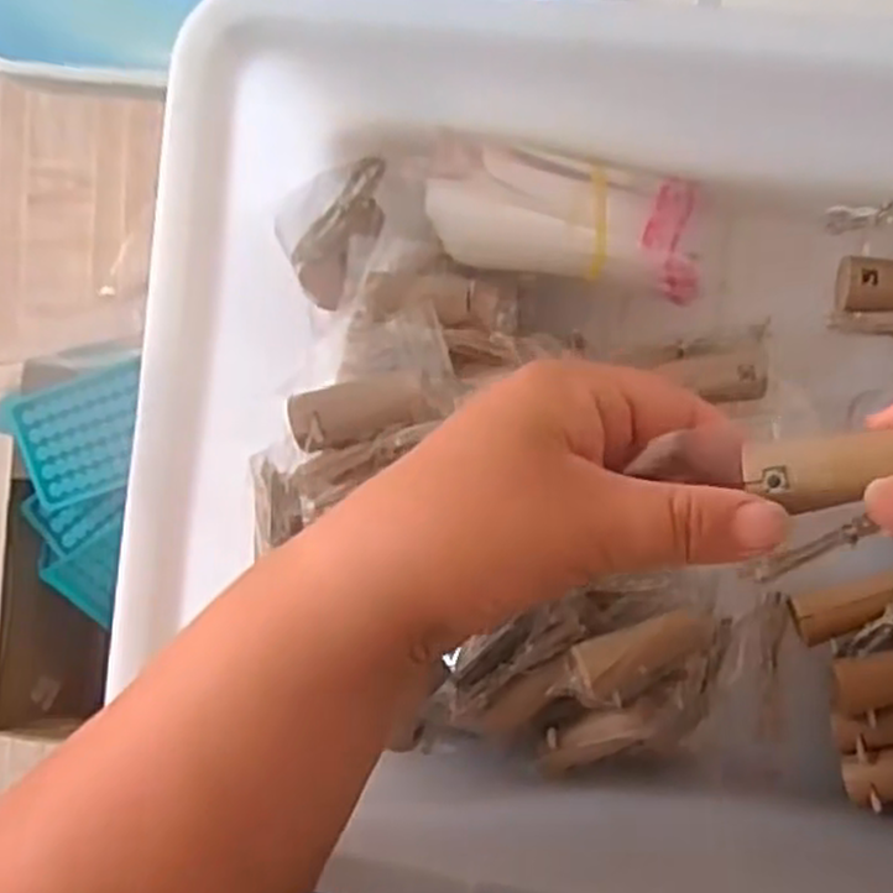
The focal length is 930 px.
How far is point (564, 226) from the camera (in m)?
0.347
